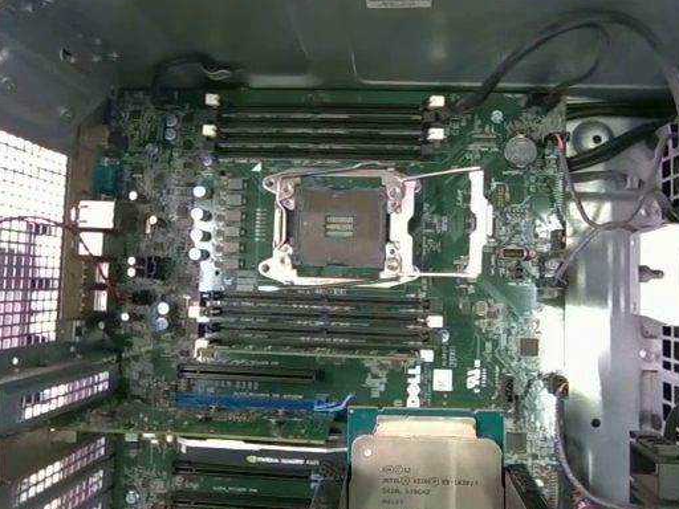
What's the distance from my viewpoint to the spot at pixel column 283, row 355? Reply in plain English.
About 33.3 cm.
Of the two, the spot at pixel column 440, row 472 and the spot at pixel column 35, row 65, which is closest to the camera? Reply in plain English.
The spot at pixel column 440, row 472 is in front.
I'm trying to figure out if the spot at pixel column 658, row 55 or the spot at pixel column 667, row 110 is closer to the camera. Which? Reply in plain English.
The spot at pixel column 658, row 55 is the nearer one.
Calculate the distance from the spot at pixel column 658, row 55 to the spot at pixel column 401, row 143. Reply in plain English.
Around 14.6 cm, point to point.
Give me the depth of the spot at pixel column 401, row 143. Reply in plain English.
Roughly 32.9 cm from the viewpoint.
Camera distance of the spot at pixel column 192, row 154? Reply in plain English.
It's 34.7 cm away.
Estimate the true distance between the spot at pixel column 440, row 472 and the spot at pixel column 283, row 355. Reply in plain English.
About 20.2 cm, straight-line.
